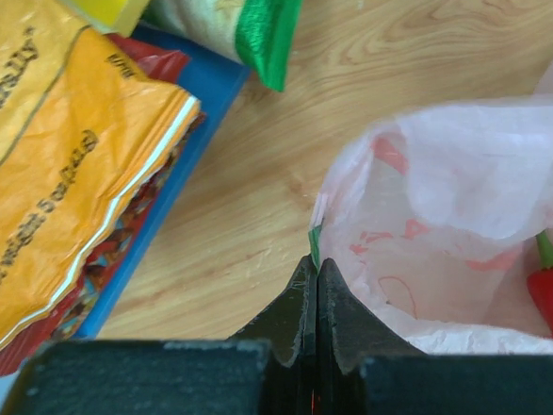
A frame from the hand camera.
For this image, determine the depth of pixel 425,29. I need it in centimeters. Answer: approx. 30.8 cm
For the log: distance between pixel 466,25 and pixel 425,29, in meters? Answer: approx. 0.031 m
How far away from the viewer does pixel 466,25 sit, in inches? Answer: approx. 11.7 in
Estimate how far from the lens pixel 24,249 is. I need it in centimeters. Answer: approx. 19.2 cm
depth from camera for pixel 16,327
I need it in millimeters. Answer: approx. 187 mm
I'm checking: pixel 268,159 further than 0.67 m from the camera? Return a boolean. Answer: false
